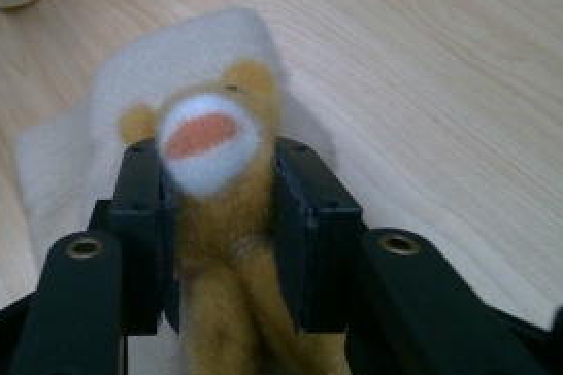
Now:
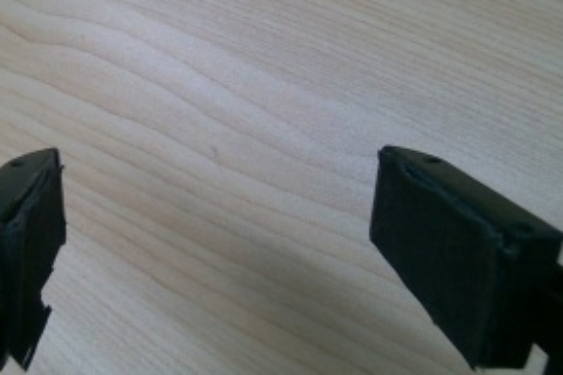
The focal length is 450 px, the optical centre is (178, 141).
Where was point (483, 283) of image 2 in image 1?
on the gripper
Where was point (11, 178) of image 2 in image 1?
on the gripper
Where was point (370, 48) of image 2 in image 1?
out of view
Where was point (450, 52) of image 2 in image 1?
out of view
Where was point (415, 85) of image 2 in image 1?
out of view
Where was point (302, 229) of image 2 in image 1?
out of view
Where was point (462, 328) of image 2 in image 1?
on the gripper
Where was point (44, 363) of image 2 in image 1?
out of view
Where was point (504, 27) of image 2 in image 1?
out of view
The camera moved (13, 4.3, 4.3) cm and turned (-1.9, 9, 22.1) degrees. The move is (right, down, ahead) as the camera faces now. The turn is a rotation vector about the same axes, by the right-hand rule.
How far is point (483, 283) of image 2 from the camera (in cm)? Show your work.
Match in image 1: it moves with the camera, so can't triangulate
Depth by eye ≈ 6.9 cm
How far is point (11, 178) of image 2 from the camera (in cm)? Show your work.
Match in image 1: it moves with the camera, so can't triangulate
Depth by eye ≈ 8.3 cm
